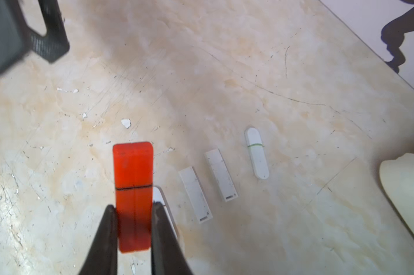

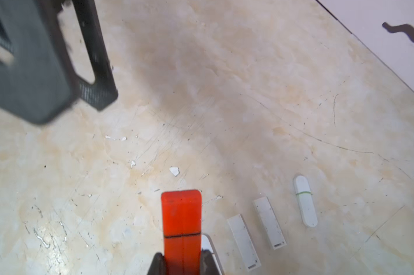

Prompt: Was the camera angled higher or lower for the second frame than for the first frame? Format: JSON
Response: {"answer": "higher"}

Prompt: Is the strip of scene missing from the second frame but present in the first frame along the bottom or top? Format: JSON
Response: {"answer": "bottom"}

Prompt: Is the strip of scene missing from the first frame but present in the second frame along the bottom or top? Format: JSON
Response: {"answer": "top"}

